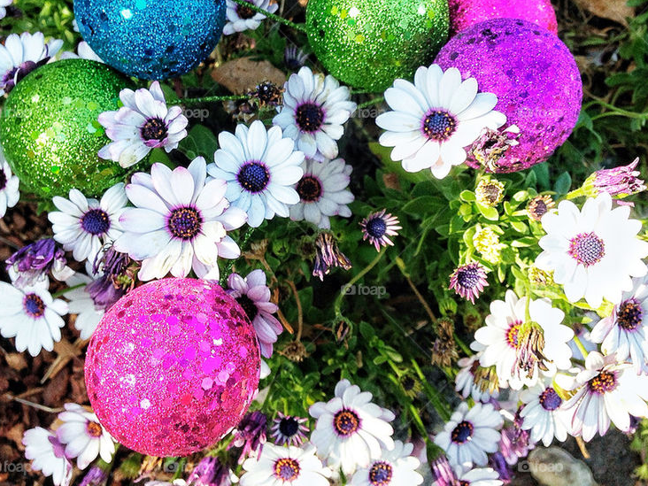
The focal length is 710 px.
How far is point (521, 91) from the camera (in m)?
0.334
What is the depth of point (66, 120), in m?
0.342
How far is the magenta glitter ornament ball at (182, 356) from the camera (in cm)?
30.9
